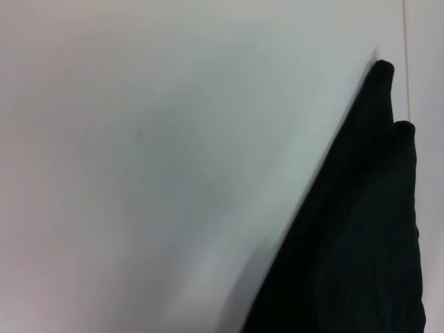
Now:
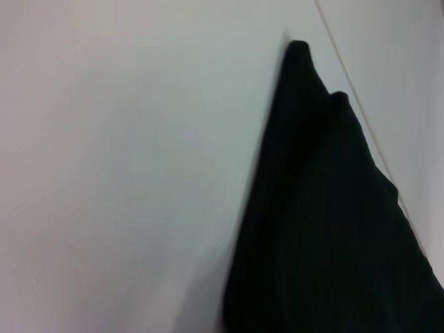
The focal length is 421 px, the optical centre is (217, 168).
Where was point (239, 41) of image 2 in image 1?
[339, 45]
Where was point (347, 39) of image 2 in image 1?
[418, 77]
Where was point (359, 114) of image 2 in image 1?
hidden
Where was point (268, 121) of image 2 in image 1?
[339, 129]
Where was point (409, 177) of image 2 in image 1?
[426, 228]
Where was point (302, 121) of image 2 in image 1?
[367, 139]
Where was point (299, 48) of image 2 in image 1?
[384, 70]
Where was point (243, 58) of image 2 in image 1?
[337, 62]
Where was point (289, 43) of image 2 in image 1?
[376, 61]
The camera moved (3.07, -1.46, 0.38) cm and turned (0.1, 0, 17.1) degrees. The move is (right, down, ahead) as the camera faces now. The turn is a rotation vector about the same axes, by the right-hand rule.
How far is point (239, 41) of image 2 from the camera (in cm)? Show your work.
Match in image 1: (339, 45)
Lens distortion: small
Corrected for the turn = (339, 45) rotated by (-0.1, 0, -17.1) degrees = (298, 15)
Shift in x = 298 - 239 = 59 px
Pixels from centre = 298 - 217 = 81 px
Depth = (focal length × move right - pixels from centre × move ahead) / shift = (421 × 3.07 - 81 × 0.38) / 59 = (1292.47 - 30.78) / 59 = 1261.69 / 59 = 21.4 cm
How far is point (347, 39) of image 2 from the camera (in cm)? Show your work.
Match in image 1: (418, 77)
Lens distortion: small
Corrected for the turn = (418, 77) rotated by (-0.1, 0, -17.1) degrees = (382, 23)
Shift in x = 382 - 347 = 35 px
Pixels from centre = 382 - 217 = 165 px
Depth = (focal length × move right - pixels from centre × move ahead) / shift = (421 × 3.07 - 165 × 0.38) / 35 = (1292.47 - 62.7) / 35 = 1229.77 / 35 = 35.1 cm
